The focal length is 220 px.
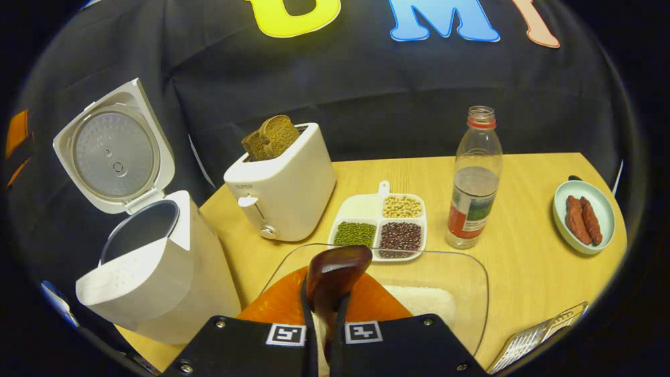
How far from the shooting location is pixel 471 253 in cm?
27.5

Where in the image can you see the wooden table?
(528, 265)

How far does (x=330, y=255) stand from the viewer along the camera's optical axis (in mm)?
94

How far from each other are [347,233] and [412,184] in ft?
0.634

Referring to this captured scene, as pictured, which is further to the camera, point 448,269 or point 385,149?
point 385,149

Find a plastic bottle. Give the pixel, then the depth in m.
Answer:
[475,182], 0.215 m

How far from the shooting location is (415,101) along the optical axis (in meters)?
0.530

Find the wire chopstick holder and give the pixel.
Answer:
(535, 335)

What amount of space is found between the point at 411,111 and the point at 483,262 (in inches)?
18.95

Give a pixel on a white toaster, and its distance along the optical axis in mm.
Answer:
(284,188), 322 mm

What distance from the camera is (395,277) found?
28.8cm

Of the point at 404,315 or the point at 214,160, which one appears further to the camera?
the point at 214,160

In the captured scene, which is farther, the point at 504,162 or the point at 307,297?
the point at 504,162

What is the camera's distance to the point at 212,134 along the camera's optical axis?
717mm

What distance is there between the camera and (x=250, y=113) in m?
0.663

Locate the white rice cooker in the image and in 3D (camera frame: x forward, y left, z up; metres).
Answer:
[161,279], at (0.128, 0.152, -0.096)

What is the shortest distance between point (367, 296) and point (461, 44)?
668 mm

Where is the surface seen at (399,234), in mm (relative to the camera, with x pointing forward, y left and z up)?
(341, -107, -88)

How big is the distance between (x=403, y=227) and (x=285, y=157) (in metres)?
0.236

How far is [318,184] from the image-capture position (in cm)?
42.1

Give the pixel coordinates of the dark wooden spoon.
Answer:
[336, 273]

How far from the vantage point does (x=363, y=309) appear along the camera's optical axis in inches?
3.59

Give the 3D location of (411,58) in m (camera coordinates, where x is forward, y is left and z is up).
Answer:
(0.457, -0.216, 0.393)
